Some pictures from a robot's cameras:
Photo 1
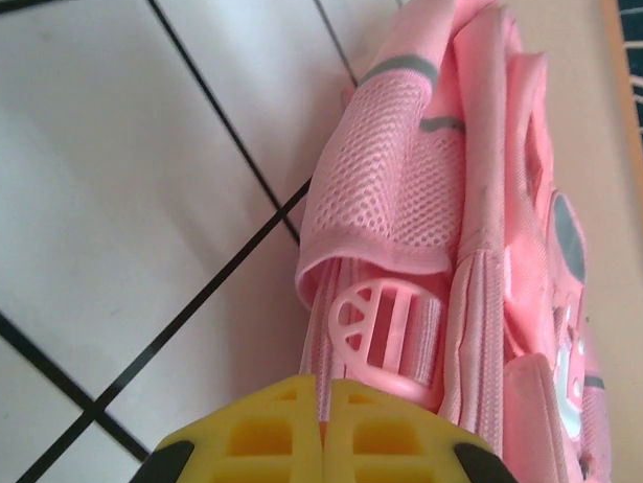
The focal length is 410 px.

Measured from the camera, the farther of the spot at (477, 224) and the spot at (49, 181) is the spot at (477, 224).
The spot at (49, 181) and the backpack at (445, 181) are 0.131 meters apart.
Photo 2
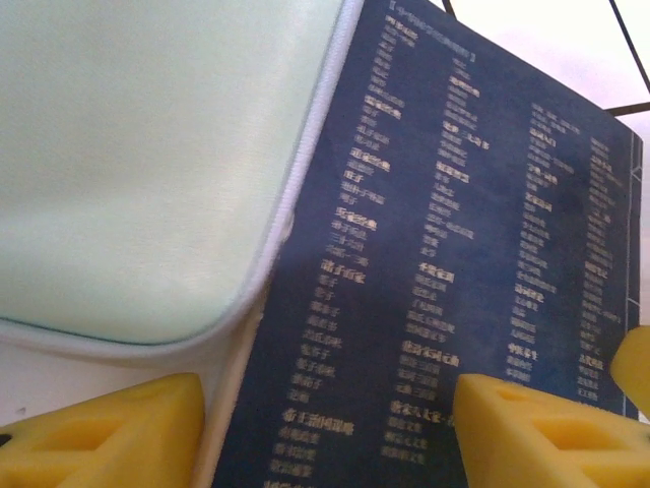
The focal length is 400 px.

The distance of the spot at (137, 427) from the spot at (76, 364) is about 0.032 meters.
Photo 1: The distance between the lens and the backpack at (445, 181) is 0.158 meters.
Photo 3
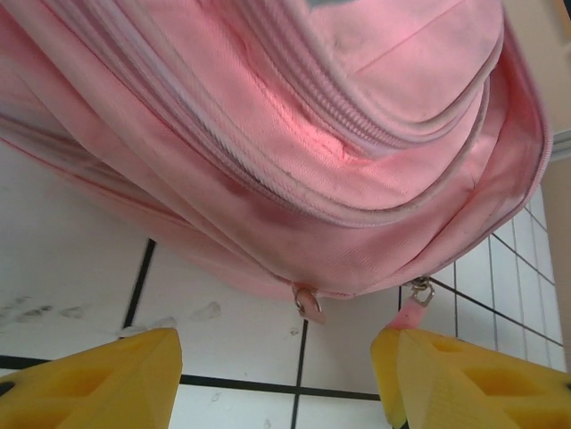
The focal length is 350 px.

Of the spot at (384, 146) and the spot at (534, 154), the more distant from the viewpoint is the spot at (534, 154).
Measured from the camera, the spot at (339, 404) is 0.212 meters away.
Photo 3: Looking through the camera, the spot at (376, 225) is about 0.122 meters away.
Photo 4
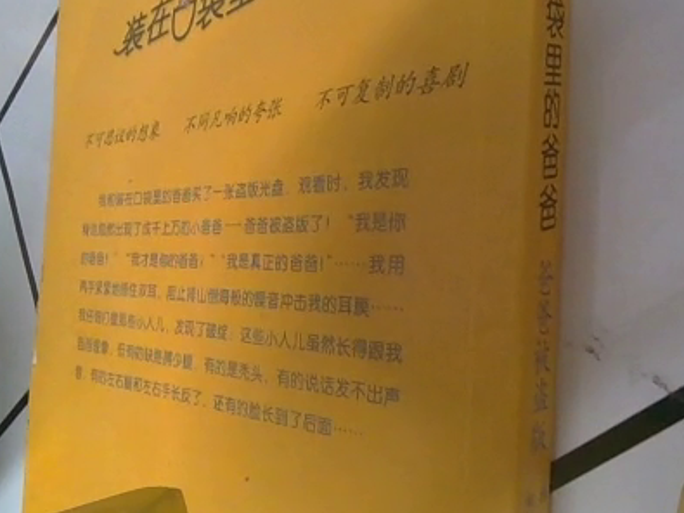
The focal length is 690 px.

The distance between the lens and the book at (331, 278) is 0.121 meters.
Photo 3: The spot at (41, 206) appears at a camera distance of 0.128 meters.
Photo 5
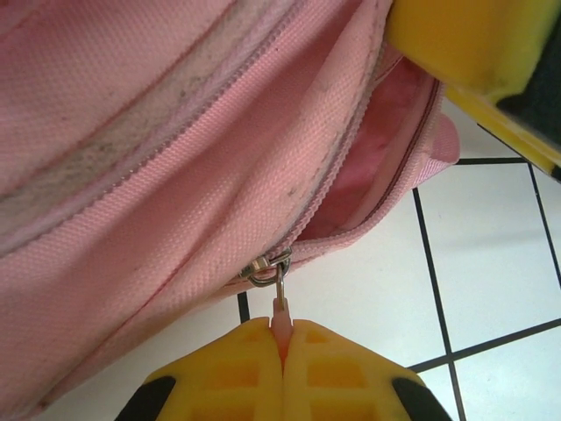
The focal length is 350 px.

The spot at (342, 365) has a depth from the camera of 0.071 meters.
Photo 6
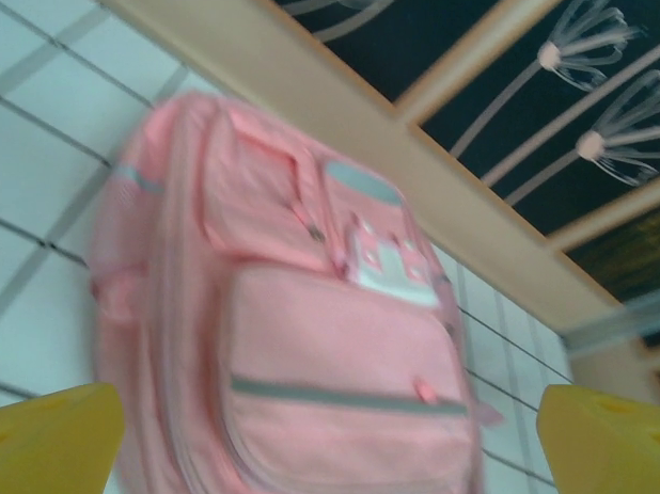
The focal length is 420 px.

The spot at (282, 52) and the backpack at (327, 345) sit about 0.393 meters from each other.
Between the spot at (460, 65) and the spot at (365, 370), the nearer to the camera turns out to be the spot at (365, 370).
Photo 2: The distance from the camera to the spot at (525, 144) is 0.129 meters.
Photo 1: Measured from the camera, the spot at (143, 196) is 0.133 meters away.
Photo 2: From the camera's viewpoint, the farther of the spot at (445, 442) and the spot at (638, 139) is the spot at (638, 139).
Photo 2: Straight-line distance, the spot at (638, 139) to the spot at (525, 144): 0.062 meters.
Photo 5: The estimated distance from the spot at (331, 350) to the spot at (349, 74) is 0.057 meters.
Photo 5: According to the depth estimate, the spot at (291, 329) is 0.083 meters from the camera.
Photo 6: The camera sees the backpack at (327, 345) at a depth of 0.293 meters.
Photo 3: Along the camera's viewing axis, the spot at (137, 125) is 0.086 meters out.
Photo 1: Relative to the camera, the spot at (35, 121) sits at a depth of 0.113 meters.
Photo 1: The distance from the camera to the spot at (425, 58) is 0.161 meters.
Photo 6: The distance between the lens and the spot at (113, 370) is 0.254 meters.
